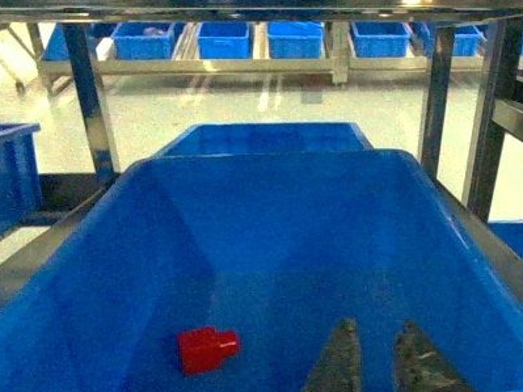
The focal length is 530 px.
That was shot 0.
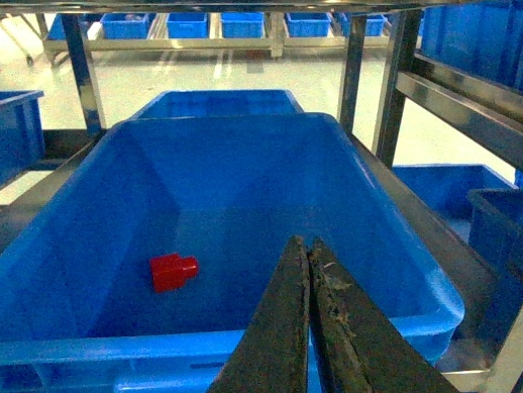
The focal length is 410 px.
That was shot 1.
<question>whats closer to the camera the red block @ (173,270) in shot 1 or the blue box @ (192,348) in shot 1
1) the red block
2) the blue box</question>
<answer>2</answer>
